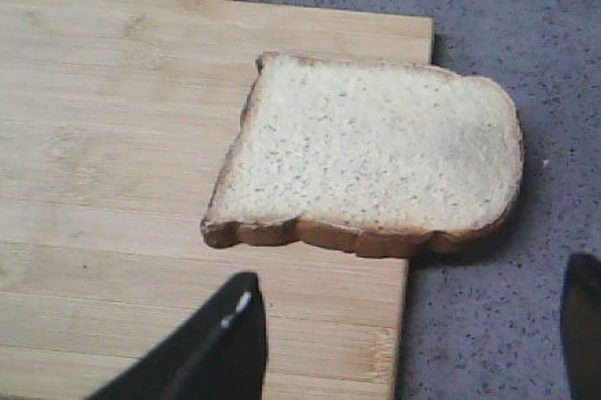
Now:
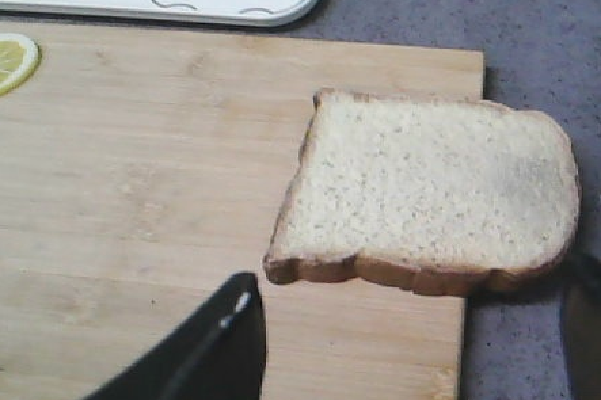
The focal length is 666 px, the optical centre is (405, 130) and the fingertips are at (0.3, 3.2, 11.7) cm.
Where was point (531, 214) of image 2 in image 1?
[475, 178]
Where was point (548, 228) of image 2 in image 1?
[491, 191]
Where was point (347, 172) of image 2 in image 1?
[290, 136]
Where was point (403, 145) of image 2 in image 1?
[348, 110]
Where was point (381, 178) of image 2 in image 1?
[325, 142]
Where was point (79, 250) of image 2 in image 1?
[6, 214]
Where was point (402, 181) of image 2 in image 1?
[346, 145]
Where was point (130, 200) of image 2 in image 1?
[62, 163]
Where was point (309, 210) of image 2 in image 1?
[250, 174]
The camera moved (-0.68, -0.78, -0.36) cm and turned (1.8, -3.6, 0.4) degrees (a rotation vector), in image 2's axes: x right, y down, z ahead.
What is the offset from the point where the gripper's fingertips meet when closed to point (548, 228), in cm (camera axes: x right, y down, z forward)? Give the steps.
In image 1: (491, 191)
Lens distortion: small
Without the rotation = (491, 191) rotated by (-1.8, 3.6, -0.4) degrees = (535, 212)
Parallax in y = 212 - 228 = -16 px
Pixels from centre = 212 - 130 = 82 px
Depth = (focal length * move down - pixels from centre * move ahead) / parallax = (666 * (-0.78) - 82 * (-0.36)) / (-16) = (-519.48 - (-29.52)) / (-16) = -489.96 / (-16) = 30.6 cm
Right of the camera = (x - centre x) * depth / focal length = (548 - 405) * 30.6 / 666 = 6.6 cm
Down from the camera = (y - centre y) * depth / focal length = (228 - 130) * 30.6 / 666 = 4.5 cm
Offset = (right, down, depth) - fingertips = (6.6, 4.5, 30.6) - (0.3, 3.2, 11.7) = (6.3, 1.3, 18.9) cm
Would closing now pinch that exact spot? no
